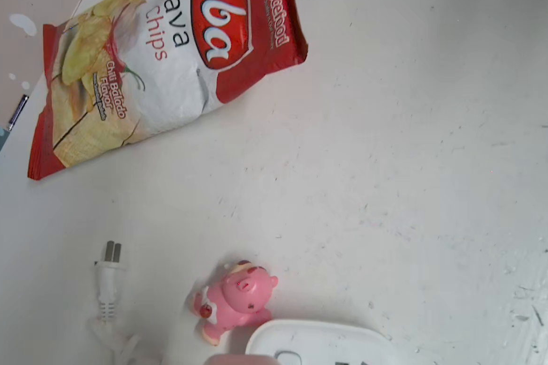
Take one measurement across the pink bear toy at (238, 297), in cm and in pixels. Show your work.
Physical size ~ 5.9 cm
Edges: (199, 316), (277, 280)
Size in pixels = sqrt((277 - 199)**2 + (316 - 280)**2) = 86 px
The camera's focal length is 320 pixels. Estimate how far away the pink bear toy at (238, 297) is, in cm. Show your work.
Distance = focal length * physical size / size in pixels = 320 * 5.9 / 86 = 22.0 cm
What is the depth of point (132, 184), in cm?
29.9
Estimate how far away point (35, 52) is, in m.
0.385
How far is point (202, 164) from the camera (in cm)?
28.4
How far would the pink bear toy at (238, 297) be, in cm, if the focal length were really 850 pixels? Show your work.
Distance = focal length * physical size / size in pixels = 850 * 5.9 / 86 = 58.3 cm
